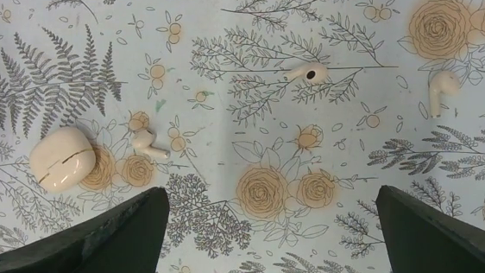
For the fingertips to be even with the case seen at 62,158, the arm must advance 10.4 centimetres.
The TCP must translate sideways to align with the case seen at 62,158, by 17.0 centimetres left.
